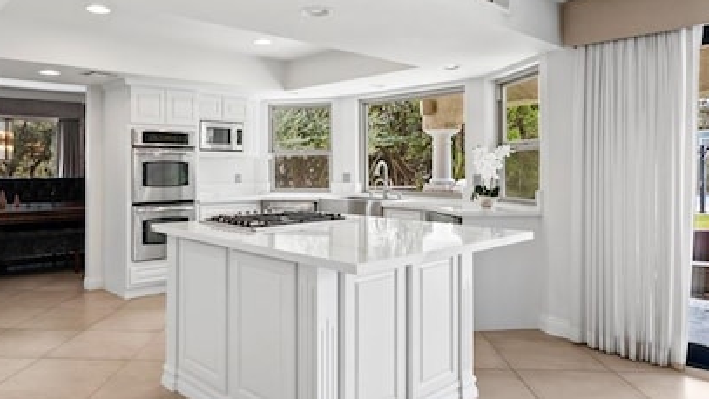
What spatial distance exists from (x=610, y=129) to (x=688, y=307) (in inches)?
47.2

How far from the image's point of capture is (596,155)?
151 inches

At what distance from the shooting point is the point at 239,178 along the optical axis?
6365 millimetres

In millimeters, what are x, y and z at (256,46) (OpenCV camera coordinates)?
(-921, -1436, 5097)

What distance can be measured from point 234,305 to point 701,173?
2988mm

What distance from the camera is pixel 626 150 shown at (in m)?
3.69

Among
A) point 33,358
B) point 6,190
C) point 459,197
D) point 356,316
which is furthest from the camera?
point 6,190

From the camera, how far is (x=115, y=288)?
523 cm

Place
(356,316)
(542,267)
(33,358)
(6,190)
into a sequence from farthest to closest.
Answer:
(6,190) > (542,267) > (33,358) > (356,316)

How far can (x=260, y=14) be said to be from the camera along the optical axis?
301 cm

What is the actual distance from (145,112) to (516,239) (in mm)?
3860

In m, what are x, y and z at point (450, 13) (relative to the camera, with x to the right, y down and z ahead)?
(0.52, -1.02, 3.07)

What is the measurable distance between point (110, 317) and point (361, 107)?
3449 mm

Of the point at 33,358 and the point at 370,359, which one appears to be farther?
the point at 33,358

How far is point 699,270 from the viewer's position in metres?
3.67

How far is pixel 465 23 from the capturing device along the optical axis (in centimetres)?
327

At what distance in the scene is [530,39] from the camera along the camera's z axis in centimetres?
370

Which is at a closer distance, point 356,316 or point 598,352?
point 356,316

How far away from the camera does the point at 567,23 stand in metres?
3.92

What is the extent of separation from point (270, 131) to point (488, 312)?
3451mm

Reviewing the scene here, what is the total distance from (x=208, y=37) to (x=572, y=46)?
292cm

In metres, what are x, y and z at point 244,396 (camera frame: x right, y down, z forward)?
(-0.51, 0.90, 2.48)

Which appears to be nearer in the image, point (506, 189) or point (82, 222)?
point (506, 189)
